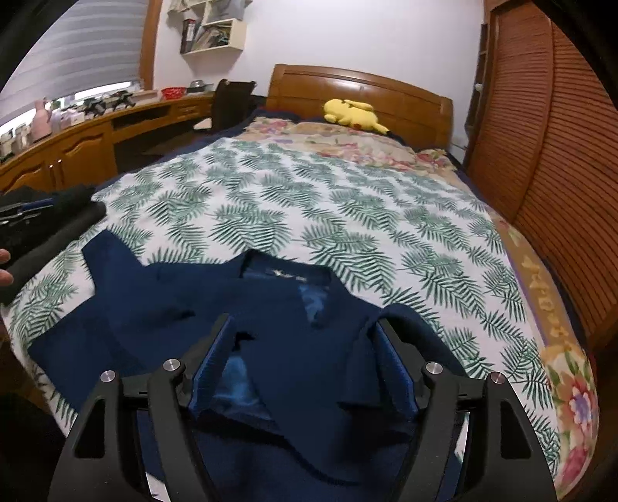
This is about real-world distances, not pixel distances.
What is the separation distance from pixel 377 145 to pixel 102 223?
4.517 feet

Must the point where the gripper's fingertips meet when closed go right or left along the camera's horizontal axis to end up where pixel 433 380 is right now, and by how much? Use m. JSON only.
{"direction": "right", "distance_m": 0.044}

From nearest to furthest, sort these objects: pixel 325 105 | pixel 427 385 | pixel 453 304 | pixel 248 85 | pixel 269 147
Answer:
pixel 427 385
pixel 453 304
pixel 269 147
pixel 248 85
pixel 325 105

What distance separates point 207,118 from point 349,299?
183.0 cm

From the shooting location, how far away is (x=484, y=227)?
522 millimetres

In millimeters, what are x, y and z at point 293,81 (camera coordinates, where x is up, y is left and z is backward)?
(1379, 70, -1504)

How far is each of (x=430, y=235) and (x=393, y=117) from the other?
1.40 meters

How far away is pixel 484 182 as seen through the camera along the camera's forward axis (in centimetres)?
101.2

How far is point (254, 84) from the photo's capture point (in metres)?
1.30

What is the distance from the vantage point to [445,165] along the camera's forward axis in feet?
3.99

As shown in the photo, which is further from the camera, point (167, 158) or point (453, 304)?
point (167, 158)

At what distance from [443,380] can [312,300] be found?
26.2cm

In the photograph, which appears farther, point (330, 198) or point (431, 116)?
point (431, 116)

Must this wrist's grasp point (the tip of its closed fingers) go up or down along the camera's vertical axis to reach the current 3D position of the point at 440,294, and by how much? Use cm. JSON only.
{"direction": "down", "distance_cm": 3.2}

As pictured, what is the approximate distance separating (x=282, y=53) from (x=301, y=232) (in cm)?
188.5

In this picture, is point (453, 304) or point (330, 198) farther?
point (330, 198)

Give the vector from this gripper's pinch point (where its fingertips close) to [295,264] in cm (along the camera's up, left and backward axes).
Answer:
(2.4, 1.1, -23.8)

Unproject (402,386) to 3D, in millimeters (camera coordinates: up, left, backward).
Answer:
(-46, -36, -70)

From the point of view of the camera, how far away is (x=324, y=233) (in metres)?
0.49

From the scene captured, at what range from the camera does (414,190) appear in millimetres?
744

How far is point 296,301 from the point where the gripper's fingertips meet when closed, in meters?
0.19

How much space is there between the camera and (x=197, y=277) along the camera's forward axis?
0.32 meters

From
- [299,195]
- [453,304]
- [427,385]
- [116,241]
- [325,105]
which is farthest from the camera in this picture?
[325,105]

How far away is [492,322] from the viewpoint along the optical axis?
1.042 ft

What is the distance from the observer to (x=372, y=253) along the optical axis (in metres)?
0.45

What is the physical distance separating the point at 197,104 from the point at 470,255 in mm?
1943

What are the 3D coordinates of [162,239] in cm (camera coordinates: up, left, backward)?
(3.1, 26.3, -39.2)
